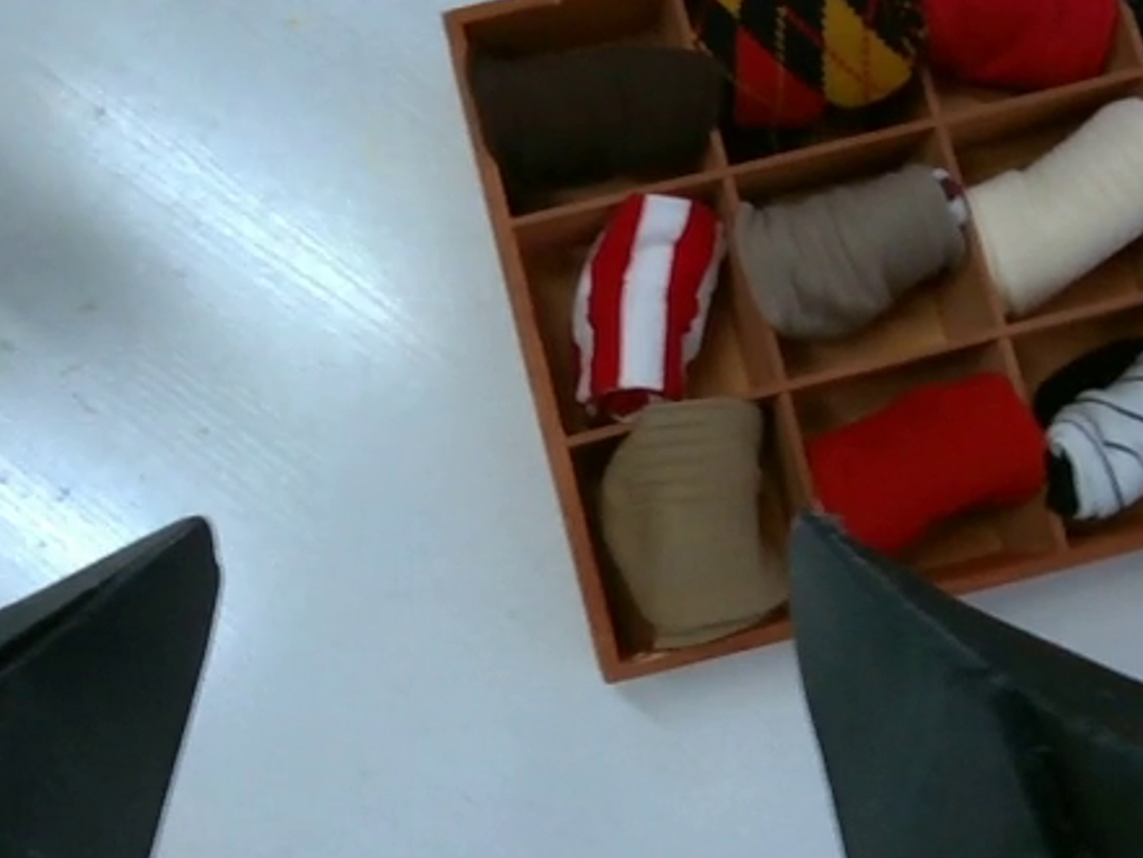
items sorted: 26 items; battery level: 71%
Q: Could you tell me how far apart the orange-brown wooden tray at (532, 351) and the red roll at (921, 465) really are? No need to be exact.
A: I get 0.15 m.
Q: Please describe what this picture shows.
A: A divided wooden tray holding rolled socks in various colours and patterns sits on a shiny pale surface, with two dark gripper fingers visible at the lower edge.
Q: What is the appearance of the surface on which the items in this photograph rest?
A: A shiny, whitish surface
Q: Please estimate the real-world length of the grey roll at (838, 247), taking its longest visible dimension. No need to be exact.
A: Around 0.09 m long.
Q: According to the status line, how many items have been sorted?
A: 26 items
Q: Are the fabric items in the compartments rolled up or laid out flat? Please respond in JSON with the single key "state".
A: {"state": "rolled up"}
